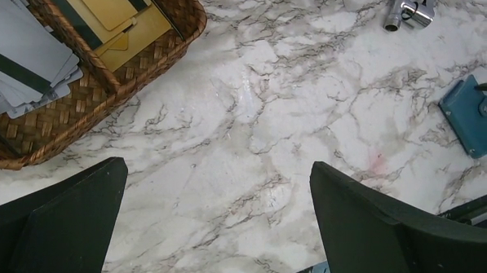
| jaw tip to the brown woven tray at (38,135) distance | 20.9 cm |
